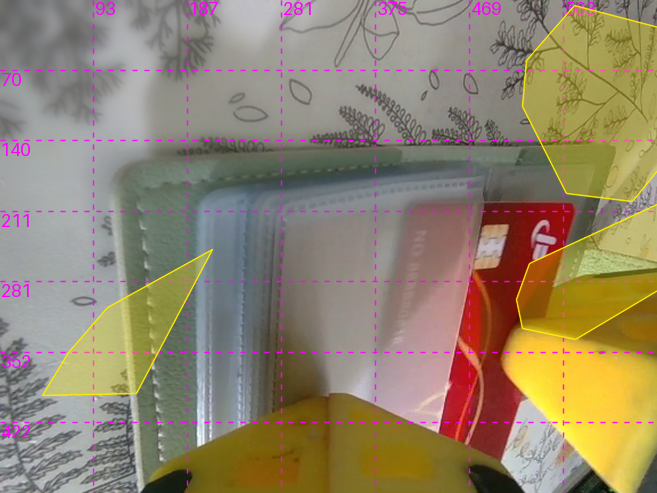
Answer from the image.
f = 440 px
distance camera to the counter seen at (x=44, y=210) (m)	0.060
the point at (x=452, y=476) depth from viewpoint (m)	0.061
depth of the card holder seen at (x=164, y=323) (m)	0.072
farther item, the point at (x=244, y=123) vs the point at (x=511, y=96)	point at (x=511, y=96)
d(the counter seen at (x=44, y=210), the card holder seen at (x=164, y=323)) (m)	0.025
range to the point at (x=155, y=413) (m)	0.078
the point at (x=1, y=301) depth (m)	0.060
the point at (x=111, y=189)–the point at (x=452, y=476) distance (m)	0.063
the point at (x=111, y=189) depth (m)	0.064
